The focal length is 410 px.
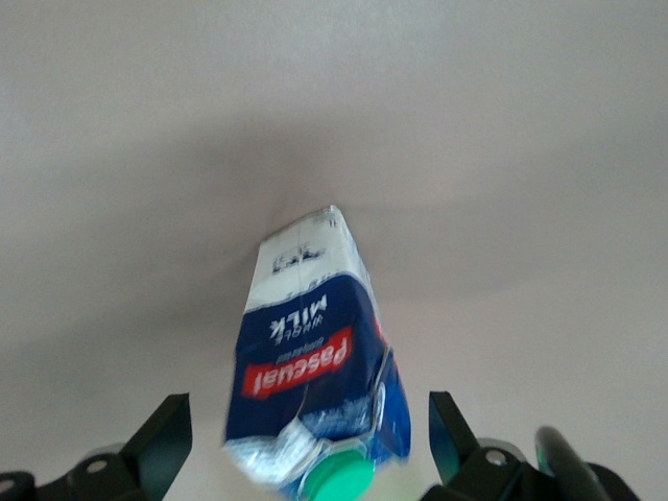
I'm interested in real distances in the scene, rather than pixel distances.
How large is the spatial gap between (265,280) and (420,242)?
0.14m

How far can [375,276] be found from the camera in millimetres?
350

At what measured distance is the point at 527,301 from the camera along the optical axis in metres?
0.37

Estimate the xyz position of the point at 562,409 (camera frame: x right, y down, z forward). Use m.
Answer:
(0.245, 0.171, 0.435)

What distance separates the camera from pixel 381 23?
274 mm

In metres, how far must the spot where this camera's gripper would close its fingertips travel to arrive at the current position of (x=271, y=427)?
0.02

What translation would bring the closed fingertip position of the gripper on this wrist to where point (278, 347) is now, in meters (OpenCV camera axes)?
(-0.019, -0.011, 0.042)

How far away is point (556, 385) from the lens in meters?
0.42

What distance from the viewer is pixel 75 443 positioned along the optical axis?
0.40 m

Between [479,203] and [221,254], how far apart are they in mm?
216

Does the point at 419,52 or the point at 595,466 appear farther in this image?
the point at 419,52

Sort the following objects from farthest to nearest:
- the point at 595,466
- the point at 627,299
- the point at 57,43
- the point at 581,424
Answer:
1. the point at 581,424
2. the point at 627,299
3. the point at 57,43
4. the point at 595,466

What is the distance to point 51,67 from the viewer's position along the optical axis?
268mm

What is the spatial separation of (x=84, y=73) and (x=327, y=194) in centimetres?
18.7

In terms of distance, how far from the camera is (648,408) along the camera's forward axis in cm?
44.5

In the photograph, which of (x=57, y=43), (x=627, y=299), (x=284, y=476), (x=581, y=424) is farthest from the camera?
(x=581, y=424)

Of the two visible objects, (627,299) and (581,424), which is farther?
(581,424)

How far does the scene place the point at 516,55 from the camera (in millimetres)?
289

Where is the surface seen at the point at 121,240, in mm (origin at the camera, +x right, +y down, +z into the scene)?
(-171, -9, 319)

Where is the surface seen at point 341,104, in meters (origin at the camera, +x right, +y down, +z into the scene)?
(0.004, -0.107, 0.293)

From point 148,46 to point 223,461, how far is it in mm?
392

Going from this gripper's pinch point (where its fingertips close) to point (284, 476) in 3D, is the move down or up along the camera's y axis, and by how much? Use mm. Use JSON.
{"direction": "down", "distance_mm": 31}

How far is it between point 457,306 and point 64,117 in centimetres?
34.6

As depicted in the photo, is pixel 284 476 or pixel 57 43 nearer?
pixel 284 476

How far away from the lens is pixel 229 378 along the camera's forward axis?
14.99 inches

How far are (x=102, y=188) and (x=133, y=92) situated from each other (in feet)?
0.25

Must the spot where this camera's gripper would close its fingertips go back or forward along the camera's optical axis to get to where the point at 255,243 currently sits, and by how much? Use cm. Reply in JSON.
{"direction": "forward", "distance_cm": 16.6}
